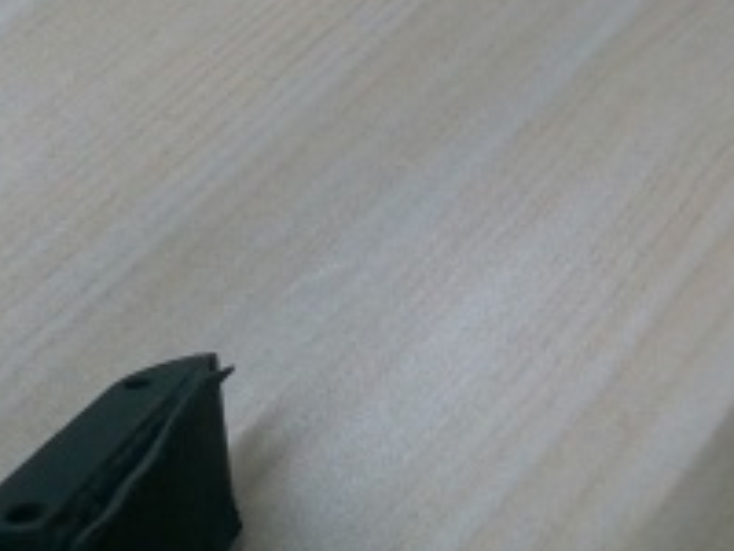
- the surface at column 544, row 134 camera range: 0.13 m.
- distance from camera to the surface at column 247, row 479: 0.11 m.
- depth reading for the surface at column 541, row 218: 0.13 m.
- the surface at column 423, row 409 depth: 0.11 m.
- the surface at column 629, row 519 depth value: 0.10 m.
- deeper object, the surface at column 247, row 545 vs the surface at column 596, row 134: The surface at column 596, row 134.
